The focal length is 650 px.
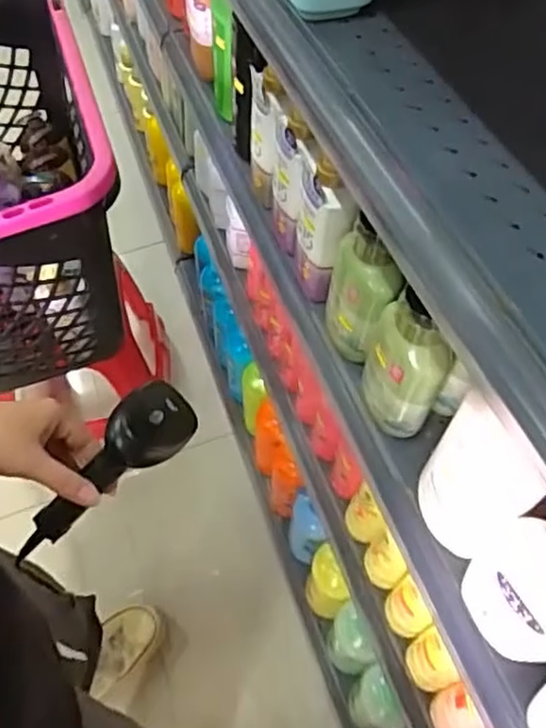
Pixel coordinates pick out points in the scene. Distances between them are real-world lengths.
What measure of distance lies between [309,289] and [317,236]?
0.100m

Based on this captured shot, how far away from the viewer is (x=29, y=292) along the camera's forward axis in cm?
90.5

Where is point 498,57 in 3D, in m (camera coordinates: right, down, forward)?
(0.227, -0.310, 0.617)

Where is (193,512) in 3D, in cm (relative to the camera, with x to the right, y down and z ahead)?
(-17.2, 29.8, 148.0)

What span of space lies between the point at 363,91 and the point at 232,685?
114.1 centimetres

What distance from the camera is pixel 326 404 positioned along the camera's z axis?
919 millimetres

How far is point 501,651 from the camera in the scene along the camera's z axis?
0.615m

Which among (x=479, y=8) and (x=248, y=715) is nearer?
(x=479, y=8)

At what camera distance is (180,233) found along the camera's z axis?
5.047 ft

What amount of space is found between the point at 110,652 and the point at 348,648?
464mm

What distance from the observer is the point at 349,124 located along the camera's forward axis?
47.8 cm

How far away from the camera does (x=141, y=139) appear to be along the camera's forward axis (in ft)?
5.734

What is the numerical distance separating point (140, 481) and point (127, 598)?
235mm

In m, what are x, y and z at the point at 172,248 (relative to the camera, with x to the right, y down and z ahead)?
(-0.277, -0.325, 1.747)

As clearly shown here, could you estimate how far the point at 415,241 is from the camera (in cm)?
44.1

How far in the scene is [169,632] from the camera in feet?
4.521

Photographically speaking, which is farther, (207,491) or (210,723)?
(207,491)

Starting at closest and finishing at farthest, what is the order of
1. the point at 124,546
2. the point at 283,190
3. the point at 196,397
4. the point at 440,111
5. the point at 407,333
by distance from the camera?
the point at 440,111 → the point at 407,333 → the point at 283,190 → the point at 124,546 → the point at 196,397

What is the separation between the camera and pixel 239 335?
1269 millimetres

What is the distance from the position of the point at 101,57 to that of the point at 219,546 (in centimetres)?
154.7

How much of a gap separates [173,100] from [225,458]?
2.606 feet

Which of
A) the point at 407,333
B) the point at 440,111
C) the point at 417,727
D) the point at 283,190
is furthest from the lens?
the point at 417,727

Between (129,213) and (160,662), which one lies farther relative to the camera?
(129,213)
